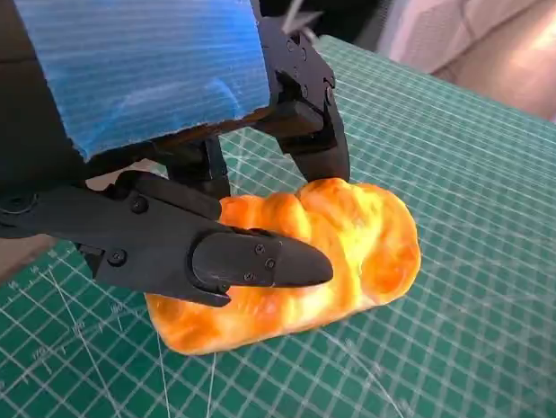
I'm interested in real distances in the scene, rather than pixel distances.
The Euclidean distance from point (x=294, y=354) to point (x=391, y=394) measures 4.3 cm.
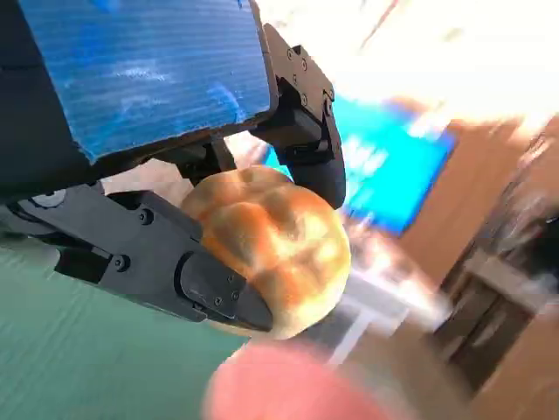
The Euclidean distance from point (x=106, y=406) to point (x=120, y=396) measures 1.5 cm.
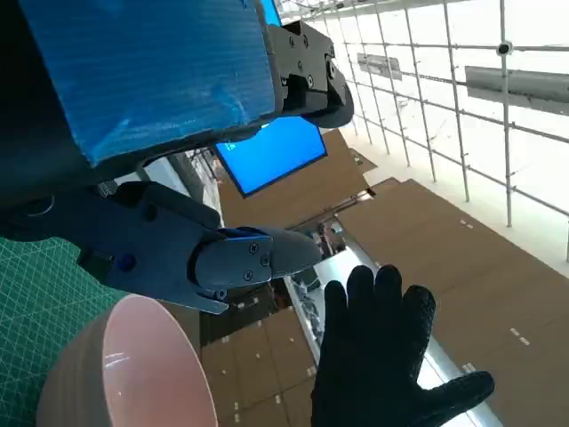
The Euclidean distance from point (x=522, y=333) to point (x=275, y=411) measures 144.7 cm.
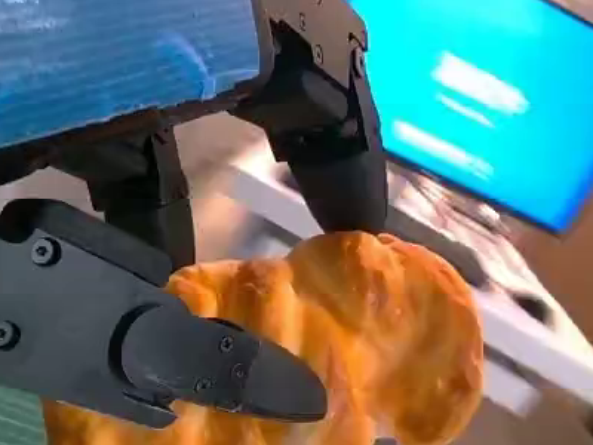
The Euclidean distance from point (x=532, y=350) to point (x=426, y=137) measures 40.2 cm.
